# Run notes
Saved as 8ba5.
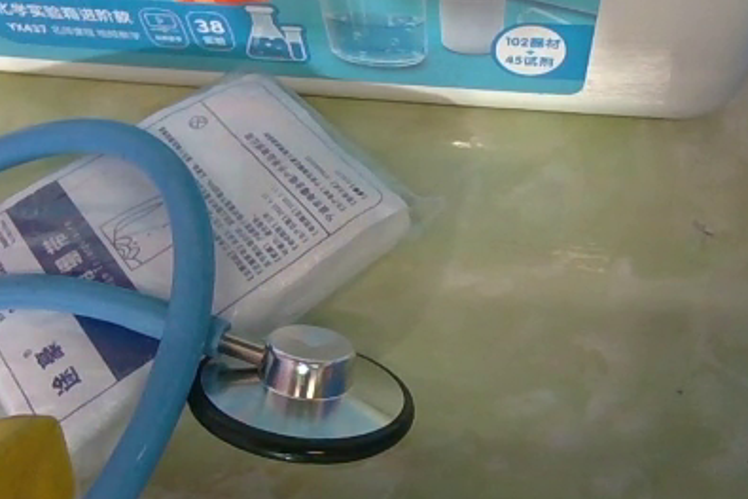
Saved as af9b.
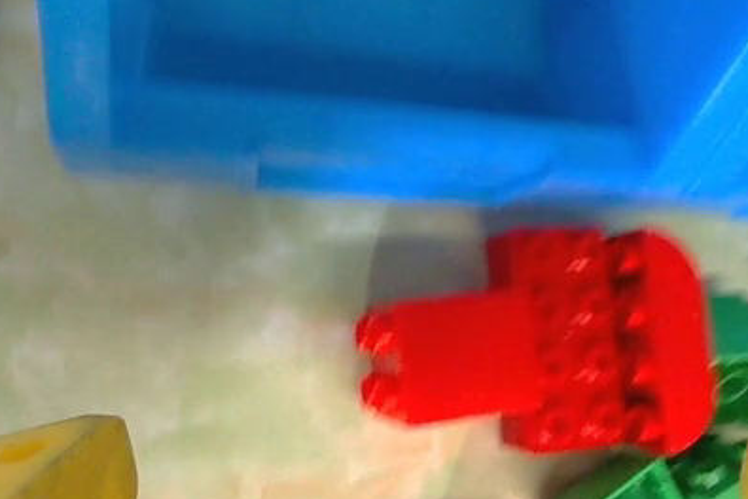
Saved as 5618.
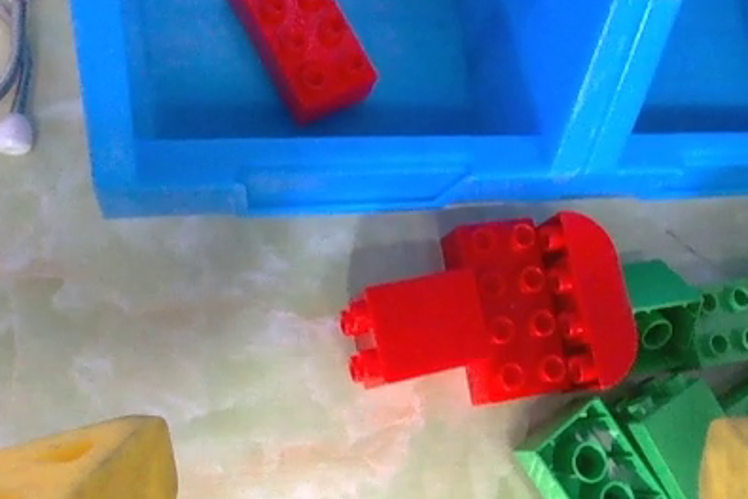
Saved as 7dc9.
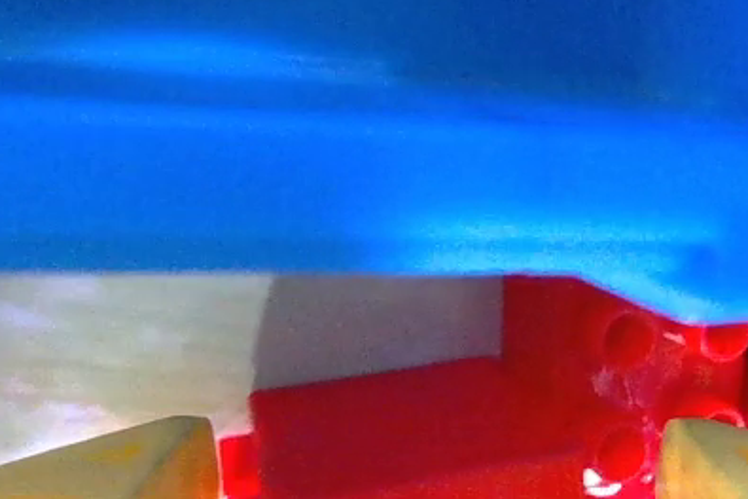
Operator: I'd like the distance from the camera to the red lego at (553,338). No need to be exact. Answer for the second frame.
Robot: 21 cm.
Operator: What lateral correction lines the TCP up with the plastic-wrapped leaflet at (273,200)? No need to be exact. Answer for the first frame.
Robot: Left: 4 cm.
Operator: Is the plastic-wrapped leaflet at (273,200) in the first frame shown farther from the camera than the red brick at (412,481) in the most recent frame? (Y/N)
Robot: Y.
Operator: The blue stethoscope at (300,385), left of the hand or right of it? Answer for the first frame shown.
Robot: Left.
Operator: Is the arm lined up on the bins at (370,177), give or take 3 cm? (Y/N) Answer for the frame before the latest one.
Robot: N.
